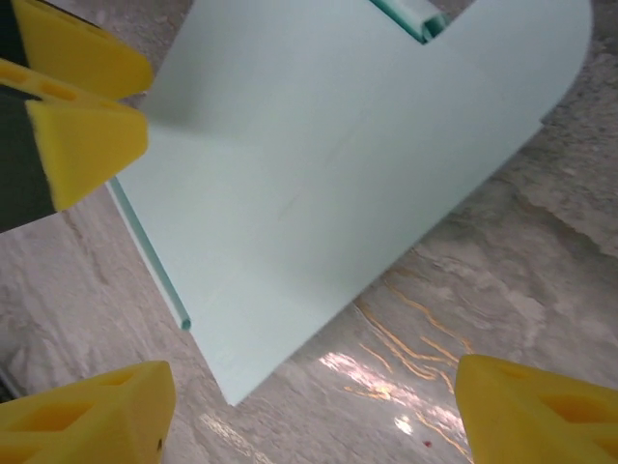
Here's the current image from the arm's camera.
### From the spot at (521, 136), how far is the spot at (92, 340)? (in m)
0.331 m

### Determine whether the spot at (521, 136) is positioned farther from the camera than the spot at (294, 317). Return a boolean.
false

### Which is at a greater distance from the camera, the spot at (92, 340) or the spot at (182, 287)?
the spot at (92, 340)

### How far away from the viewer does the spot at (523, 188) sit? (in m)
0.129 m

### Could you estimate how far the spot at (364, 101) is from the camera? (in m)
0.118 m

